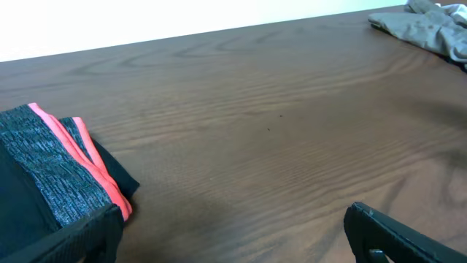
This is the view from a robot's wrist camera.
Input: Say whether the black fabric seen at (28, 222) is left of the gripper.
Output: Yes
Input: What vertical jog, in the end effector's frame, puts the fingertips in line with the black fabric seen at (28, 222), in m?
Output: Down 0.055 metres
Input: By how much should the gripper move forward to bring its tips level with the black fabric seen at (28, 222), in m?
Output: 0.047 metres
